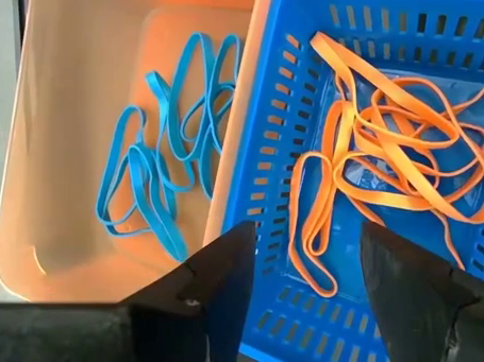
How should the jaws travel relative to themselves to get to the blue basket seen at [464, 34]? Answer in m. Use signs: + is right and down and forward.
[+0.061, -0.061, +0.045]
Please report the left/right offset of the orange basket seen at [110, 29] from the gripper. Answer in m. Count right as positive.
-0.114
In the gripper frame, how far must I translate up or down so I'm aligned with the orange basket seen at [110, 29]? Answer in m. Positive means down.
-0.068
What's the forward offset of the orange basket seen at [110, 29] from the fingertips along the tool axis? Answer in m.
0.130
